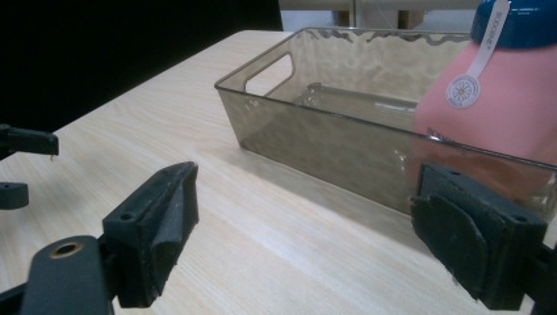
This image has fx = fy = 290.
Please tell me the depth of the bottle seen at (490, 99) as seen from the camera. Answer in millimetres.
141
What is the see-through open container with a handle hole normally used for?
Storing or organizing items
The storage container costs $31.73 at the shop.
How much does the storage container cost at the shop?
$31.73
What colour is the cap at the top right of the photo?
Blue
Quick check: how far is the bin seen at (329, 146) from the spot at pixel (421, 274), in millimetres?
104
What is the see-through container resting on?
A light wood-grain table
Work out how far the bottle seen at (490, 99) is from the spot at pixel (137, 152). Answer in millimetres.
355
